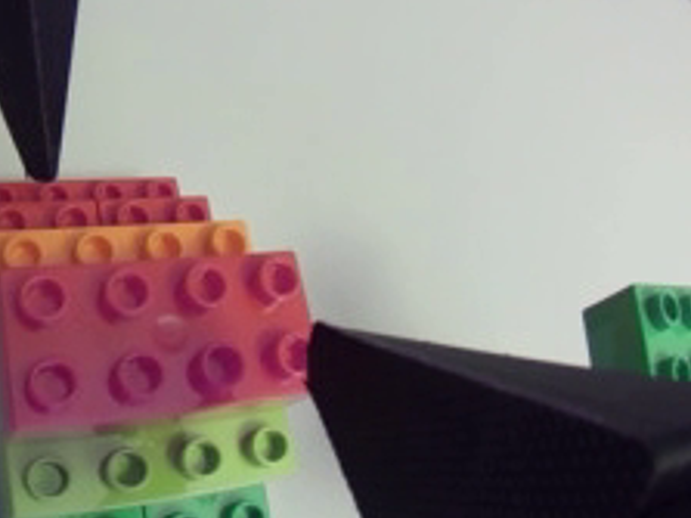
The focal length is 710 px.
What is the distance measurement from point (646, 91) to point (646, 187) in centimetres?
8.4

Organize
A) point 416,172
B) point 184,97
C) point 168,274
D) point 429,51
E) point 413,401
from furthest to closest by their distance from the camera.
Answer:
point 429,51 → point 416,172 → point 184,97 → point 168,274 → point 413,401

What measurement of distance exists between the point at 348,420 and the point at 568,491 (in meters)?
0.05

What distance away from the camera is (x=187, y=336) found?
0.12 meters

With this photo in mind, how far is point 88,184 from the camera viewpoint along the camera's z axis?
0.18 m

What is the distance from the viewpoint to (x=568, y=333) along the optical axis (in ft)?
0.99

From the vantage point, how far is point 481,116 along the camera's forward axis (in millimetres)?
326

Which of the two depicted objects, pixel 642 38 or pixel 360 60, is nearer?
pixel 360 60

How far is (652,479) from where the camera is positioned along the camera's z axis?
5.3 cm

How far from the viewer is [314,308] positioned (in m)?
0.24

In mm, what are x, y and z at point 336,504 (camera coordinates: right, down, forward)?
(1, 78, 219)

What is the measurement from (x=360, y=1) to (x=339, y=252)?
13.2 centimetres

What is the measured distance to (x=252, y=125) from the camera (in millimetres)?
257

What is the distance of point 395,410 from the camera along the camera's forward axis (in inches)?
3.60

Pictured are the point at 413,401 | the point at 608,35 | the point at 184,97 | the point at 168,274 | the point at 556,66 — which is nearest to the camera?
the point at 413,401

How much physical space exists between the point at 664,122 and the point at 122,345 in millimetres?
411

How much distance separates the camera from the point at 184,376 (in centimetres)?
11.5

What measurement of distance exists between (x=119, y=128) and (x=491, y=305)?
0.16 m

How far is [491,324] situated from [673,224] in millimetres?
175

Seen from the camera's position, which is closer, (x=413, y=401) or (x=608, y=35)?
(x=413, y=401)

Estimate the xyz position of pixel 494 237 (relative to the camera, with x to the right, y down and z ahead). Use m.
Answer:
(0.064, -0.008, 0.299)

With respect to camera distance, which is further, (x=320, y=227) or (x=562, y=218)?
(x=562, y=218)

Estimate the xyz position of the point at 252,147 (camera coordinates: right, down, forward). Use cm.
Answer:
(-3.4, -4.0, 25.3)
